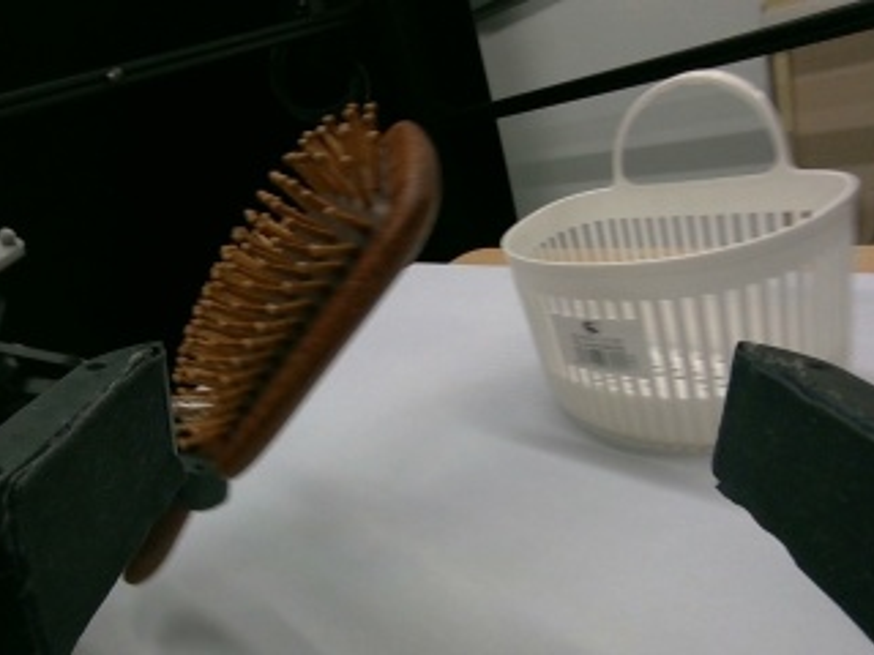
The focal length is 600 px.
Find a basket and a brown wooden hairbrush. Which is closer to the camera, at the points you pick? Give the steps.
Basket: pixel (673, 268), depth ≈ 23.6 cm
Brown wooden hairbrush: pixel (320, 252), depth ≈ 17.1 cm
Compare the depths: 17.1 < 23.6
Closer to the camera: brown wooden hairbrush
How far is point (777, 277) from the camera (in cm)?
23.4
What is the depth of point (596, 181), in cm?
163.1
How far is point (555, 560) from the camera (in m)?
0.246
